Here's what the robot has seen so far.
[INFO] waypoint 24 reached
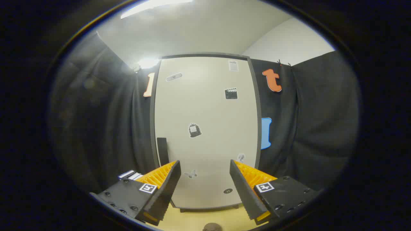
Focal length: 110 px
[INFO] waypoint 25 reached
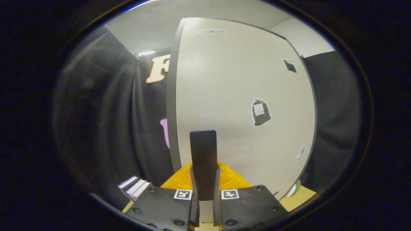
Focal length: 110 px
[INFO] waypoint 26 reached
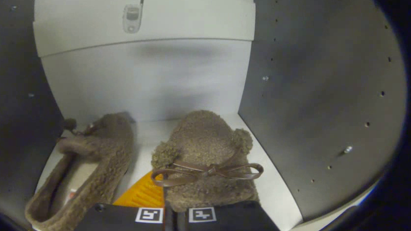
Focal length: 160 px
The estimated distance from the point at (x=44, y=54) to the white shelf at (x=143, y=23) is 17.0 cm.
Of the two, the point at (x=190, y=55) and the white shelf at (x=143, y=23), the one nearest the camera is the white shelf at (x=143, y=23).
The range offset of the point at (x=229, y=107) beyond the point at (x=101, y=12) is 16.1 cm.
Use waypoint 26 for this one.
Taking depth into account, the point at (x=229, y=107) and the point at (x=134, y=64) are 18.2 cm apart.
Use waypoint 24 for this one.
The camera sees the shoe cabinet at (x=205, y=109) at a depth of 32.5 cm.
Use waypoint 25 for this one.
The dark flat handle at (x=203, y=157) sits 11.5 cm from the camera.
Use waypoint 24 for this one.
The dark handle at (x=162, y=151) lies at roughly 28.3 cm from the camera.
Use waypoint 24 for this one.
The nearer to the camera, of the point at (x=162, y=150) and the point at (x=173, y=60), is the point at (x=162, y=150).
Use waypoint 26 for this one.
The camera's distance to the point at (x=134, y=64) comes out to 19.5 cm.
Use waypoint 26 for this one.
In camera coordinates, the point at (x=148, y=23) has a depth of 16.1 cm.
